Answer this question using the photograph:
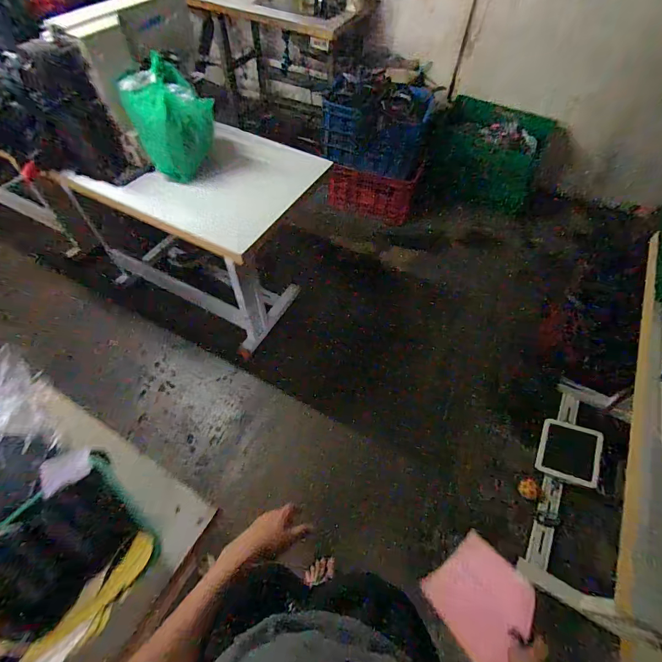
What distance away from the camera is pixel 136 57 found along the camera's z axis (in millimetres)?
1070

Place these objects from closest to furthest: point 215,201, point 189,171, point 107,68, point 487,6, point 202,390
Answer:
point 107,68 < point 189,171 < point 215,201 < point 202,390 < point 487,6

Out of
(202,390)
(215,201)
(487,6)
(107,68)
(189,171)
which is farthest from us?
(487,6)

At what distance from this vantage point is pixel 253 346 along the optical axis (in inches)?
61.50

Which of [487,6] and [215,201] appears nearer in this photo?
[215,201]

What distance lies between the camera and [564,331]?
3.884 ft

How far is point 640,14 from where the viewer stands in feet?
5.55

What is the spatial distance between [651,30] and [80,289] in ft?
8.96

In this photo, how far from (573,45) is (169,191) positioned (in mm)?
2287

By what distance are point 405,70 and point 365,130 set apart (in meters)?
0.40

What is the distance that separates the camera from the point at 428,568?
0.73 meters

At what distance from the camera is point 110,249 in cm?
148.6

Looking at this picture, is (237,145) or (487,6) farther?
(487,6)

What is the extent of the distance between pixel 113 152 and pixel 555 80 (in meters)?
2.40

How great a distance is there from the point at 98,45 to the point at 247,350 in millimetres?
1064

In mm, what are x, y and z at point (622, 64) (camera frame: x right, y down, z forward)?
(1518, -1389, 1850)

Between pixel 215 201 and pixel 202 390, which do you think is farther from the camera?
pixel 202 390

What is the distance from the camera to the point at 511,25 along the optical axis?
6.635ft

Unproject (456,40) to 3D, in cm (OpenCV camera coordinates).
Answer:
(73.4, -170.3, 208.3)

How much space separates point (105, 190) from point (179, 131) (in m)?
0.34

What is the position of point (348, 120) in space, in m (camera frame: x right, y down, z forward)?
(0.119, -1.397, 2.357)

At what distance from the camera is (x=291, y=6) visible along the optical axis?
2.06m

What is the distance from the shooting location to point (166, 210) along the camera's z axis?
1285 millimetres
